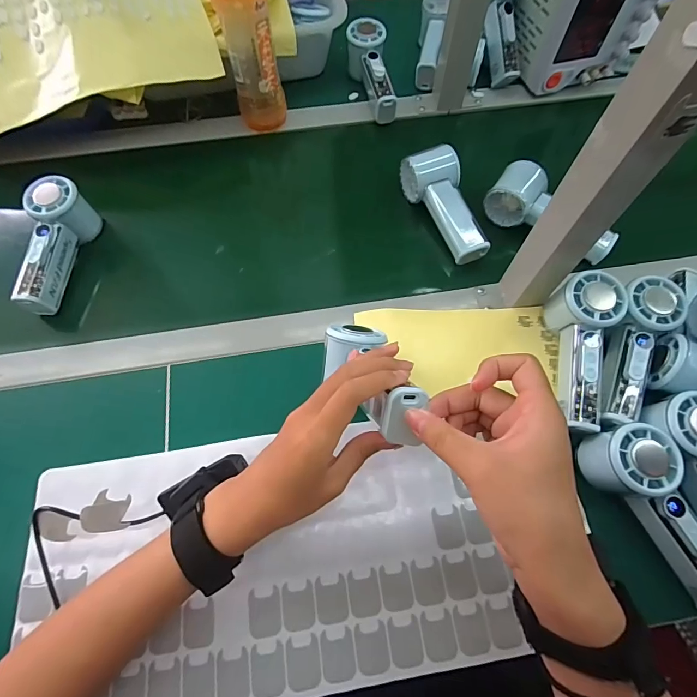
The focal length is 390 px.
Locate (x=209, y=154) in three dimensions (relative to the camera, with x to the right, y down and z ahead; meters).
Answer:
(-0.236, -0.330, 0.661)

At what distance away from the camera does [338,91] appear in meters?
0.650

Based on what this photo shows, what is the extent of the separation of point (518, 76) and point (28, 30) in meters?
0.656

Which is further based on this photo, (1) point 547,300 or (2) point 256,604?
(1) point 547,300

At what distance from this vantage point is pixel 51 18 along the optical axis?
480 mm

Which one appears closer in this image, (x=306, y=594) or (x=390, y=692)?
(x=306, y=594)

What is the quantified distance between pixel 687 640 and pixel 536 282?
53.8 cm

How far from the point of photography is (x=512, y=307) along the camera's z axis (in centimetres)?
42.9

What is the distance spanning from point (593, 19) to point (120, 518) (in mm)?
760

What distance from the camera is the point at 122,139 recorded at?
22.97 inches

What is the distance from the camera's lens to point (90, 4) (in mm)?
477

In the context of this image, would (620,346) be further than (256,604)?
Yes

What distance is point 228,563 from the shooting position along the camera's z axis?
0.268 m

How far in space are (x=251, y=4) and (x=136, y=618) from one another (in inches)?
22.81

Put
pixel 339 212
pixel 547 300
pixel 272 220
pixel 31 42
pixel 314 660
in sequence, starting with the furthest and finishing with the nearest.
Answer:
1. pixel 339 212
2. pixel 272 220
3. pixel 31 42
4. pixel 547 300
5. pixel 314 660

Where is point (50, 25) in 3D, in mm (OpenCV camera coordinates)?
(-367, -399, 479)

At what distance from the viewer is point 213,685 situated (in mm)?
291

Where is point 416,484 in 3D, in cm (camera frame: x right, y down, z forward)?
(6.1, 12.3, 35.1)

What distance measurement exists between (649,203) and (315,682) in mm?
1041

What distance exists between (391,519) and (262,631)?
13.2 centimetres

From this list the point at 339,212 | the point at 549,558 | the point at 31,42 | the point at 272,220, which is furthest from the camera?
the point at 339,212

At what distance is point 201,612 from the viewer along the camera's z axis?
31.0 centimetres

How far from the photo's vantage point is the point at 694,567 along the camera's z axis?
12.12 inches
